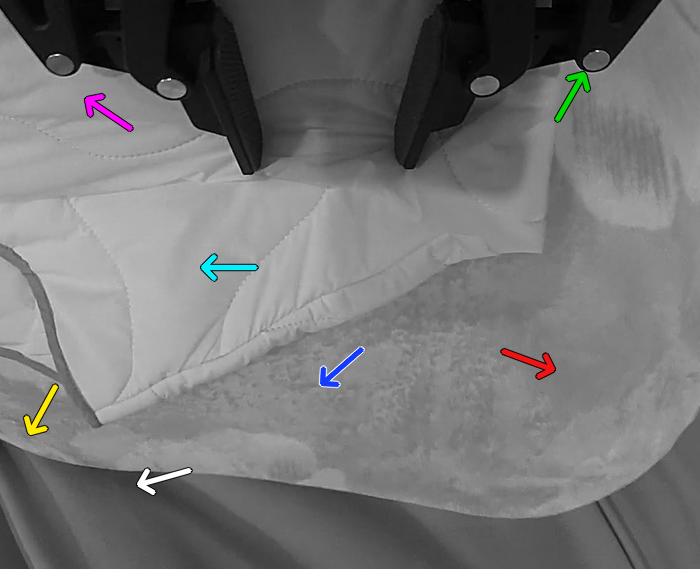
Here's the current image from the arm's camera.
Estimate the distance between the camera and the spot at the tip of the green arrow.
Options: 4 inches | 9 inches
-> 4 inches
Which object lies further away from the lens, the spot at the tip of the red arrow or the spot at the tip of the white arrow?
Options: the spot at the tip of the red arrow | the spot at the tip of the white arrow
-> the spot at the tip of the white arrow
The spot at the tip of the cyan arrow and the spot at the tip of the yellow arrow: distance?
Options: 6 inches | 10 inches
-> 10 inches
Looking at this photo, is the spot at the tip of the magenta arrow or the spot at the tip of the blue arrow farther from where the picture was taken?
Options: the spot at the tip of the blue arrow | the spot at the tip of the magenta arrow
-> the spot at the tip of the blue arrow
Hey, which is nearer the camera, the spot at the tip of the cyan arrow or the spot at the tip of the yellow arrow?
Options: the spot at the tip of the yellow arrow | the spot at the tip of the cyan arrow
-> the spot at the tip of the cyan arrow
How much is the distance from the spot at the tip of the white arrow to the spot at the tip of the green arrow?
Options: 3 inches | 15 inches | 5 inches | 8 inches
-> 15 inches
